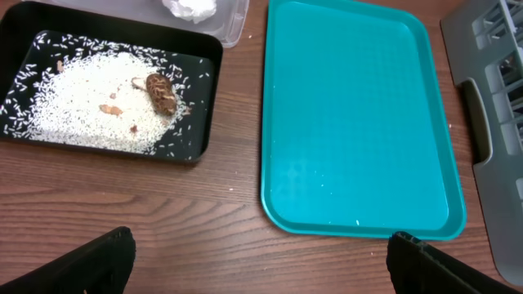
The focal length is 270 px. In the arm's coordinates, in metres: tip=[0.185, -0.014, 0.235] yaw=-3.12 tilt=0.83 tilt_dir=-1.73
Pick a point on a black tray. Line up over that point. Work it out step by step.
Black tray: at (33, 19)
Going straight down, the gripper lands at: (221, 244)
Offset right in the image ≈ -0.265 m
Offset up in the image ≈ 0.276 m
Image right, in the arm's axes = (cos(yaw), sin(yaw)) = (cos(-3.12), sin(-3.12)) = (-1.000, -0.022)
Image up, in the arm's axes = (-sin(yaw), cos(yaw)) = (0.022, -1.000)
Move = offset right · image right + offset up · image up = -0.265 · (-1.000, -0.022) + 0.276 · (0.022, -1.000) = (0.271, -0.270) m
Target = tip + move = (0.185, -0.014) + (0.271, -0.270) = (0.456, -0.284) m
Distance to move = √(0.271² + (-0.270)²) = 0.383 m
Lined up to begin with (within 0.02 m)? 0.383 ≥ 0.02, so no
